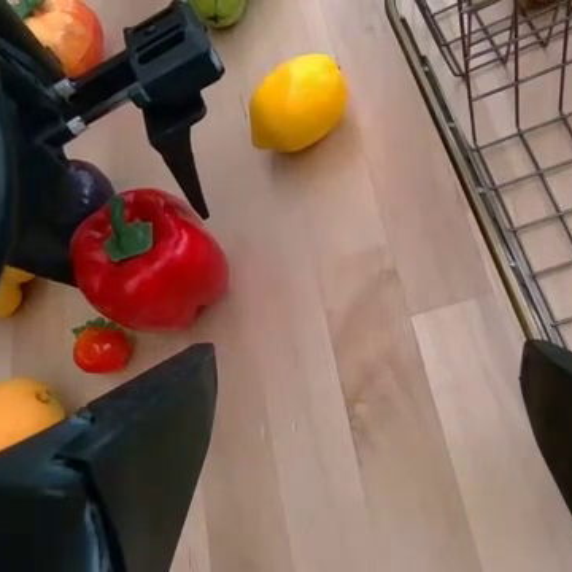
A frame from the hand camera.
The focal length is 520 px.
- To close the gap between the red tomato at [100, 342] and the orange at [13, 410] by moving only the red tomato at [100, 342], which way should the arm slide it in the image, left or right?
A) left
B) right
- A)
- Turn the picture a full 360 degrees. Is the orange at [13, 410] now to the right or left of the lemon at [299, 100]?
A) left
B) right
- A)
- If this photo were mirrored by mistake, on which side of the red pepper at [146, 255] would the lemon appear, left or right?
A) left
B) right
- A)
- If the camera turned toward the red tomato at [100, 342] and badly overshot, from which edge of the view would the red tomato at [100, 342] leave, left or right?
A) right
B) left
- A)
